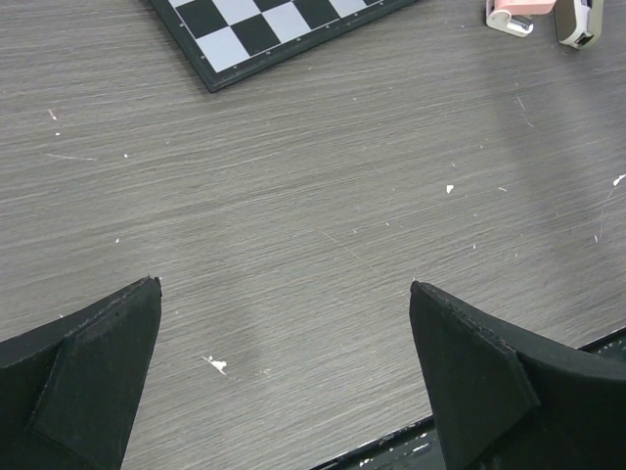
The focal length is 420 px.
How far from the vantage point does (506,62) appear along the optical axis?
497mm

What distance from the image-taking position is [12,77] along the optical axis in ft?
1.08

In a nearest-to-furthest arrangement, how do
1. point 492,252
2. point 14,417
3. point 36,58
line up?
1. point 14,417
2. point 36,58
3. point 492,252

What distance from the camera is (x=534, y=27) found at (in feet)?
1.72

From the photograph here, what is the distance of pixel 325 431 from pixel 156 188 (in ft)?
0.80

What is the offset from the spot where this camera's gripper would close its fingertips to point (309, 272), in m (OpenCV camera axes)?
(0.007, 0.014, 0.220)

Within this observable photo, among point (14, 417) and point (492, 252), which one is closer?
point (14, 417)

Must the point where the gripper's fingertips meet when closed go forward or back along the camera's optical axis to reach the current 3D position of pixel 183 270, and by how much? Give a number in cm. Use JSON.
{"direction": "forward", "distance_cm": 18.9}

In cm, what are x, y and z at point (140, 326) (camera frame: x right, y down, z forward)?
(-5.2, 2.8, 12.5)

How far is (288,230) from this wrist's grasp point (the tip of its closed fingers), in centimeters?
22.4

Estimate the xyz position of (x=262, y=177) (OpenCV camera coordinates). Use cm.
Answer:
(-4.5, -5.1, 37.6)

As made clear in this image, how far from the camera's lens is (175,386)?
1.037 feet

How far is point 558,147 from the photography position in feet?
1.61

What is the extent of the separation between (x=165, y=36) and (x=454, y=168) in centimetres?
30.7

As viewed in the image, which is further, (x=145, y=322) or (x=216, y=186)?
(x=216, y=186)

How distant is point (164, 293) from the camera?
329mm

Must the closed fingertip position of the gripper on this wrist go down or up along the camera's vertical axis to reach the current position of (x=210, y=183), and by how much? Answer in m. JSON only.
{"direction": "up", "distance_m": 0.063}

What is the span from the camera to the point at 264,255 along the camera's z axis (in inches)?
14.19

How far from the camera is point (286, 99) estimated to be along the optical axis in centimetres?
40.1

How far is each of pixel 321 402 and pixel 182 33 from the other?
33.6cm

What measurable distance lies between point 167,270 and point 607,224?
472mm

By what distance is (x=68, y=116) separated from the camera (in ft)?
1.11

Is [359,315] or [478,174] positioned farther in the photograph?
[478,174]

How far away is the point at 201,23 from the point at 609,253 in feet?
1.59

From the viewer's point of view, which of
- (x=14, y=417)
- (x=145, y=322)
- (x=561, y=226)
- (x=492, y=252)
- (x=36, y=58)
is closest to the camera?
(x=14, y=417)

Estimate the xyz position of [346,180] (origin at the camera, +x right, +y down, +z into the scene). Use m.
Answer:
(0.031, -0.051, 0.401)

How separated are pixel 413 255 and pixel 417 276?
0.02 metres
